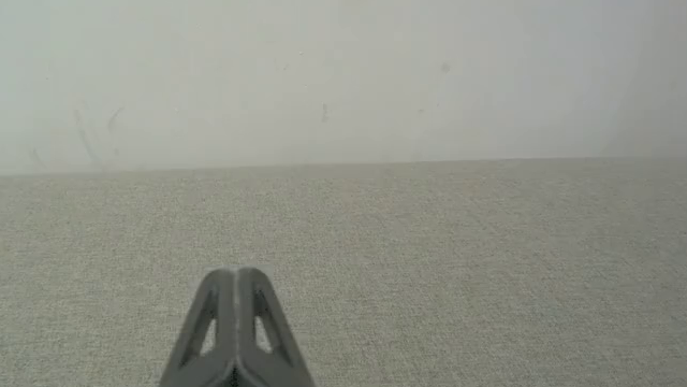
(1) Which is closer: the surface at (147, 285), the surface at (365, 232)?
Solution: the surface at (147, 285)
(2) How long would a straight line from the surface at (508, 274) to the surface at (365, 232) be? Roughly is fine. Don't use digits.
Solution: eight centimetres
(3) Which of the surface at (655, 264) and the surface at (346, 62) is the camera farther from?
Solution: the surface at (346, 62)
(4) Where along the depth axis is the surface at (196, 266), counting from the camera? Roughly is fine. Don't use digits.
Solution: twenty-eight centimetres
